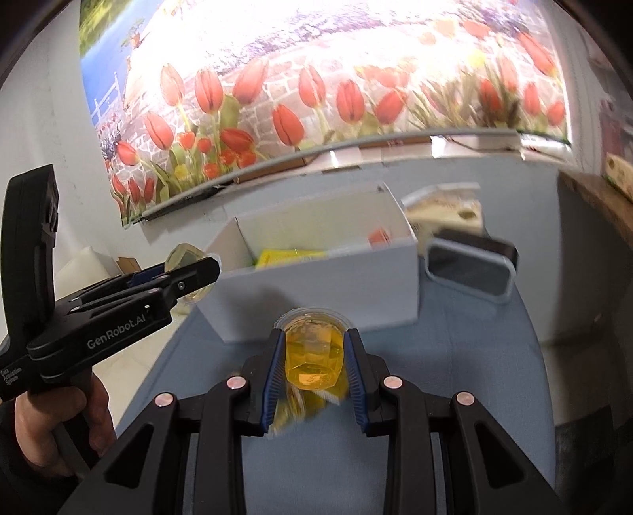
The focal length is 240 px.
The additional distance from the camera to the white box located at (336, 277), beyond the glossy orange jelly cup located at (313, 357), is 13.5 cm.
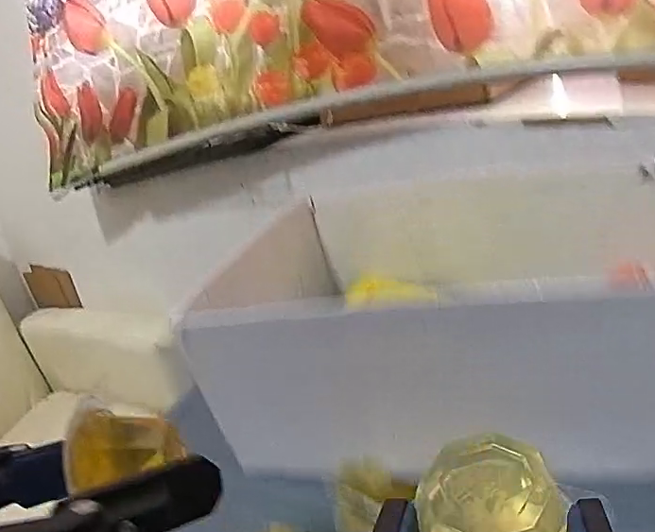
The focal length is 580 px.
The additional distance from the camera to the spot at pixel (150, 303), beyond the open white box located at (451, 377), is 78.4 cm.
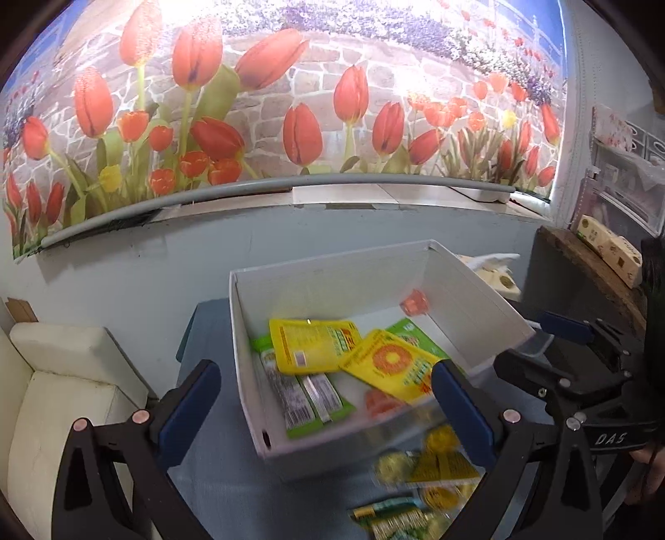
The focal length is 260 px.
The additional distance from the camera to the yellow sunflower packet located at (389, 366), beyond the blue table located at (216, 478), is 9.1 cm.
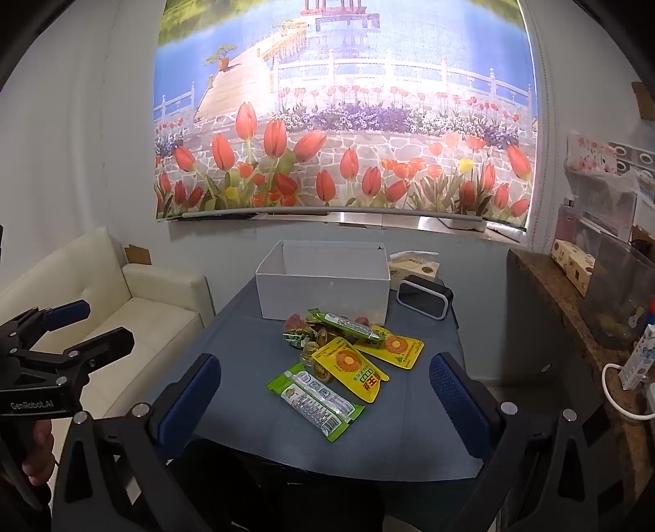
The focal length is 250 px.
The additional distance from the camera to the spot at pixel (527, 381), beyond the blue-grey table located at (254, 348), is 43.0 cm.
